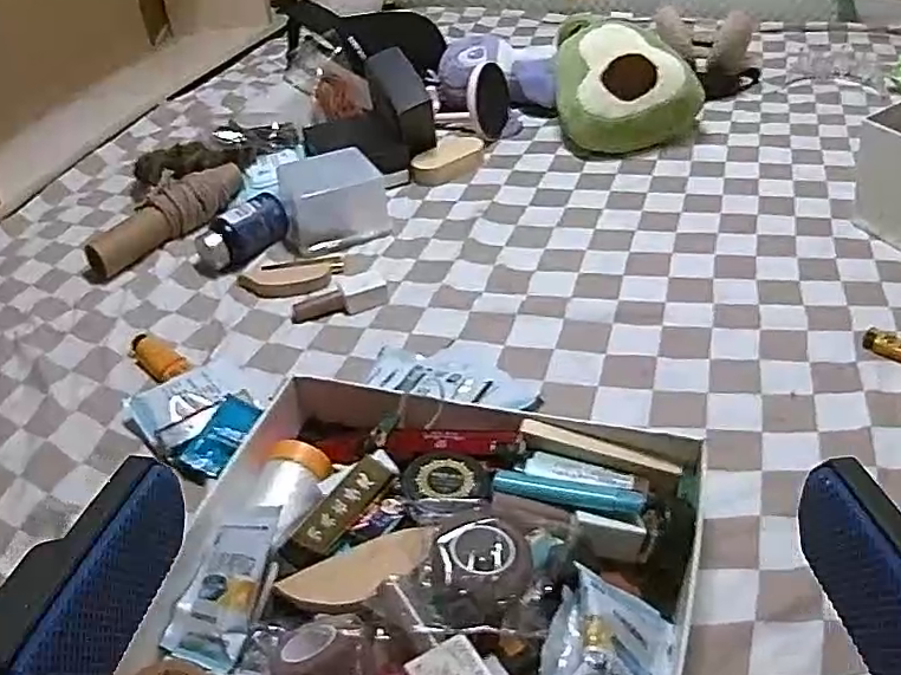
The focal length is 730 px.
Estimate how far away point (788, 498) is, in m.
0.406
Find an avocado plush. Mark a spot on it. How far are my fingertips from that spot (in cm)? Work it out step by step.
Where the fingertips would meet: pixel (501, 455), depth ~ 12.9 cm
Avocado plush: pixel (629, 93), depth ~ 80.0 cm
Ahead = object depth - fingertip depth = 80.0 - 12.9 = 67.1 cm
Right of the fingertips ~ 14.9 cm
Down from the fingertips ~ -21.7 cm
Straight-line distance = sqrt(ahead**2 + right**2 + down**2) = sqrt(67.1**2 + 14.9**2 + (-21.7)**2) = 72.1 cm
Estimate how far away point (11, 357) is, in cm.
54.8
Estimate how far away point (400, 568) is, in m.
0.338
